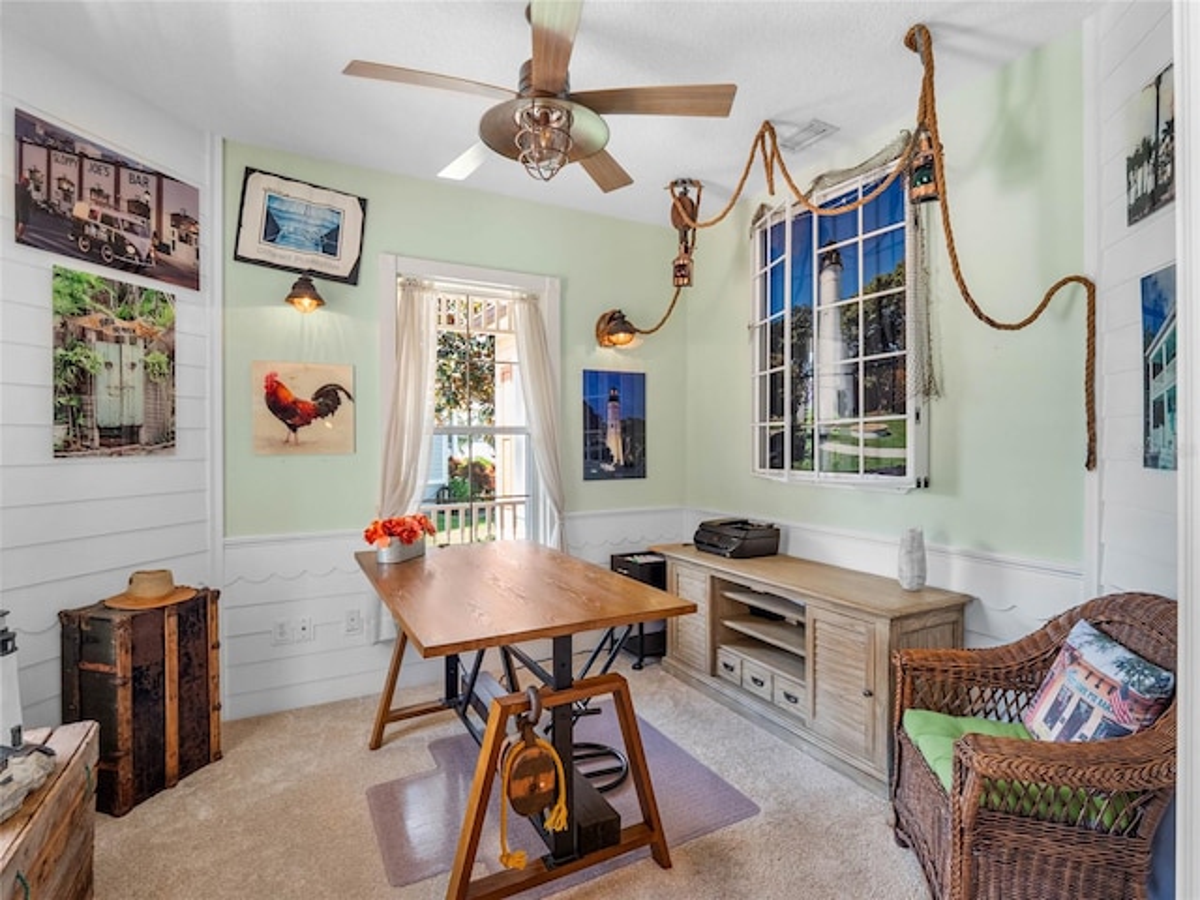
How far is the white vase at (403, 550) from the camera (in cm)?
272.3
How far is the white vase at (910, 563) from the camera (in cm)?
274.6
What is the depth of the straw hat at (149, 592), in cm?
254.9
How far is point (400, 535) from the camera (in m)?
2.727
